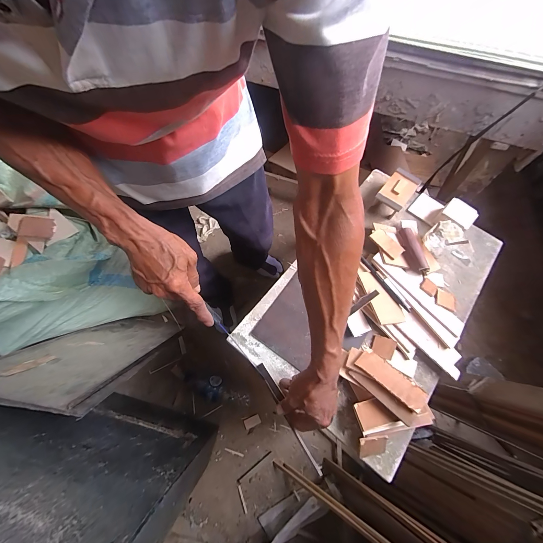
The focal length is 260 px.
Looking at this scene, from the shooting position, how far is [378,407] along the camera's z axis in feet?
1.347

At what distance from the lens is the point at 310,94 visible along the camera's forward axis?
17.2 cm

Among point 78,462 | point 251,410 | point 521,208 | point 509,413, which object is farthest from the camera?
point 521,208

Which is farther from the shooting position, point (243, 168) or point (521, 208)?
point (521, 208)

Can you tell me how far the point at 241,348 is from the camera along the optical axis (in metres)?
0.472

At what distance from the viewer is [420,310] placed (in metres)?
0.504

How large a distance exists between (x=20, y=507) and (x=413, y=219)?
0.780 meters

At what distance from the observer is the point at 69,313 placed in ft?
2.469

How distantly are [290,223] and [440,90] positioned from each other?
0.712 metres

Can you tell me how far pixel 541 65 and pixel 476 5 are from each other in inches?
37.50

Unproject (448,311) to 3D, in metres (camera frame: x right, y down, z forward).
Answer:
(0.355, 0.080, 0.514)

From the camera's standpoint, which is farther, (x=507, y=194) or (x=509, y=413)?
(x=507, y=194)

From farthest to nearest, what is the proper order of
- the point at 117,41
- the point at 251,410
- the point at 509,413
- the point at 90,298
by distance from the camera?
the point at 251,410 > the point at 90,298 > the point at 509,413 > the point at 117,41

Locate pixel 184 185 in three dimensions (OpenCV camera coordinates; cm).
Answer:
(-14.3, -14.1, 42.1)

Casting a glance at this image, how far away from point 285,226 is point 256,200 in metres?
0.710

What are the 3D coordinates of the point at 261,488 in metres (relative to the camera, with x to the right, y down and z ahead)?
(-0.031, 0.698, 0.823)

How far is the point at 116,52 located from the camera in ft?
0.559

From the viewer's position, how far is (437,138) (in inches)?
60.93

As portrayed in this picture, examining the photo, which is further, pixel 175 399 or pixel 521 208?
pixel 521 208

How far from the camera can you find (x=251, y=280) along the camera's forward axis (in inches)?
46.22

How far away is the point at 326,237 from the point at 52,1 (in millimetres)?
240

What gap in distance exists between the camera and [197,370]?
0.927 metres

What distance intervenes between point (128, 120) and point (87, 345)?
694mm
